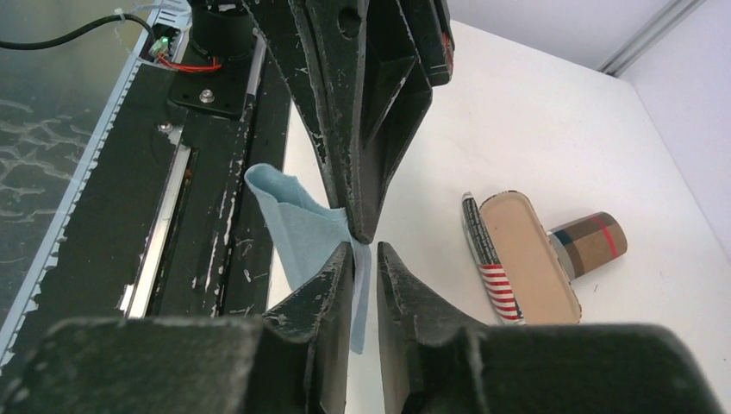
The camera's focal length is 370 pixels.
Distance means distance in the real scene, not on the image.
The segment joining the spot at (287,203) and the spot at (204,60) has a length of 33.0 cm.
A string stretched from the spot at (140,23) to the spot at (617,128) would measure 74.8 cm.
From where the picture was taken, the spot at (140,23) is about 40.3 cm away.
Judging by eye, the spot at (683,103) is 67.4 cm from the camera.
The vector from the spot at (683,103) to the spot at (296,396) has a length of 88.4 cm.
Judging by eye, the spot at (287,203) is 15.2 cm from the camera.
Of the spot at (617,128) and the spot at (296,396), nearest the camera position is the spot at (296,396).
